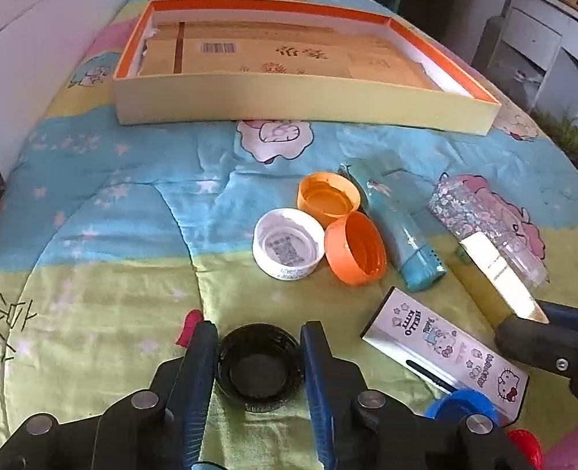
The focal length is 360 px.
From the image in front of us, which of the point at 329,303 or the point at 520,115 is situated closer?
the point at 329,303

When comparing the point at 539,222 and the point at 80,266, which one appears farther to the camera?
the point at 539,222

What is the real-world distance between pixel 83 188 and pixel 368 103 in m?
0.189

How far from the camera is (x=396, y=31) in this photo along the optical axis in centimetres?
38.7

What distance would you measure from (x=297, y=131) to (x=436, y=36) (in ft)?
7.998

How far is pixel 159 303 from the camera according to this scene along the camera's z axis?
0.433 feet

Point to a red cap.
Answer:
(526, 445)

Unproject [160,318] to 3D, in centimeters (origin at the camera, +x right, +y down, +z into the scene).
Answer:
(-4.9, 3.2, 12.8)

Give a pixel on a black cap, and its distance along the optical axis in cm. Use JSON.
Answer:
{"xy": [258, 368], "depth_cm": 11.9}

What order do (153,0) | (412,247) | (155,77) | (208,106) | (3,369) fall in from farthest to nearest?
(153,0) > (208,106) > (155,77) > (412,247) > (3,369)

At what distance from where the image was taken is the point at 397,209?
176 mm

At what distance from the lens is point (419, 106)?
24.2 centimetres

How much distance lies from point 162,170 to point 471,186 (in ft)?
0.624

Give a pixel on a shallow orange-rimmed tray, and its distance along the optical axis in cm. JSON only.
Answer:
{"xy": [303, 106], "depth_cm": 22.6}

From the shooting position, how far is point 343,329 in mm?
139

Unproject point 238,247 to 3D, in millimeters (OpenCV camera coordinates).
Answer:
(-22, 6, 156)

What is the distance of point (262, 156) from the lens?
20.1 centimetres

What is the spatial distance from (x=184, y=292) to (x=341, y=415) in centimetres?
8.3

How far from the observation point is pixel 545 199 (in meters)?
0.235

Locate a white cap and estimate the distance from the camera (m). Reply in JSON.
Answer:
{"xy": [289, 245], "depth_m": 0.153}

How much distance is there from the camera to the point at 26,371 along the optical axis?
0.328 ft
